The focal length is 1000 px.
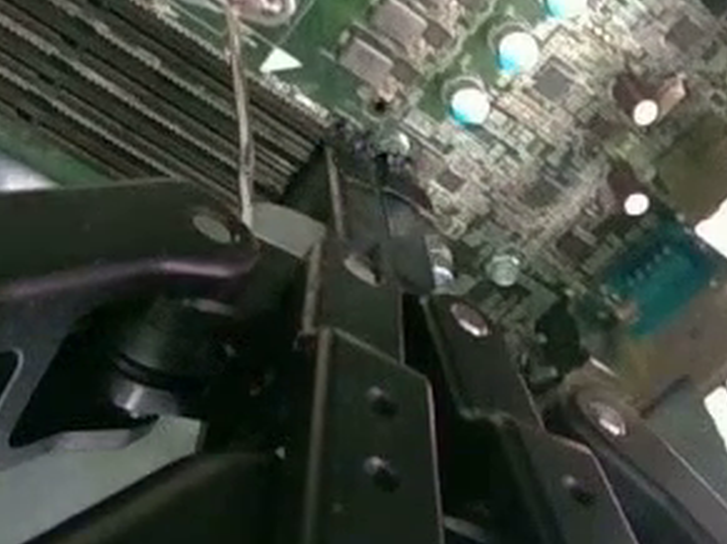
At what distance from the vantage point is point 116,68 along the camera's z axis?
0.670 feet

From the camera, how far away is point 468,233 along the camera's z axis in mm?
233

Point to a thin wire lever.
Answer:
(238, 96)

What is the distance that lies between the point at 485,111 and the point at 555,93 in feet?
0.057

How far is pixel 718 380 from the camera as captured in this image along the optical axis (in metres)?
0.215

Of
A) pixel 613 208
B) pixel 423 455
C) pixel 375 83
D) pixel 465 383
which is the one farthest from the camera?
pixel 613 208

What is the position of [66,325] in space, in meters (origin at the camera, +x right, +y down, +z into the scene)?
(-0.029, 0.005, 0.094)

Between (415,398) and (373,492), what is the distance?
0.059ft

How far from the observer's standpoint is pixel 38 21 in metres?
0.197

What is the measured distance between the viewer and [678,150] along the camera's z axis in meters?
0.221

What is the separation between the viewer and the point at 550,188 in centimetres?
22.7

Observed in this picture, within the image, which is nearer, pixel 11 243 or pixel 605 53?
pixel 11 243

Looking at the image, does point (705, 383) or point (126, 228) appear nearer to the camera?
point (126, 228)

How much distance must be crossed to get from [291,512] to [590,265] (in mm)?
174

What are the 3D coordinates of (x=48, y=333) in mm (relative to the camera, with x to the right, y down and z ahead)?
(-30, 6, 92)

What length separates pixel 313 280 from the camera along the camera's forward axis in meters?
0.114

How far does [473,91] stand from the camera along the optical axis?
204 mm

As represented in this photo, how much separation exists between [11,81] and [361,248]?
11.2cm
